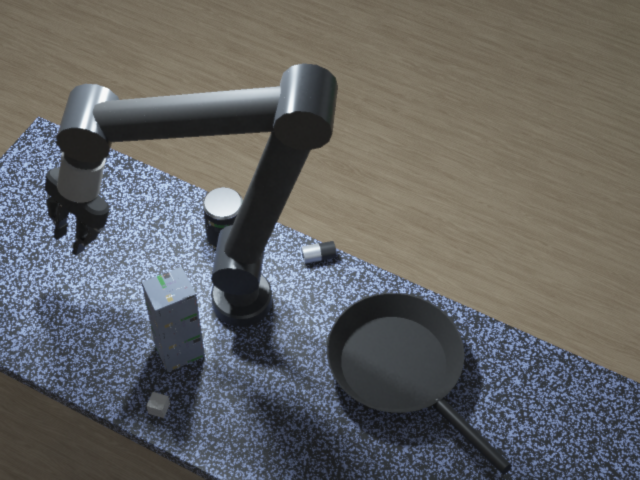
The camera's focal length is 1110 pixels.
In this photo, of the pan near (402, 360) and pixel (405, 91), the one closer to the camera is the pan near (402, 360).
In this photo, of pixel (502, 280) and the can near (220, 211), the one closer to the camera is the can near (220, 211).
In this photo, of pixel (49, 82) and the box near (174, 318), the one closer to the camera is the box near (174, 318).
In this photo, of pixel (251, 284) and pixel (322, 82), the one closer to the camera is pixel (322, 82).
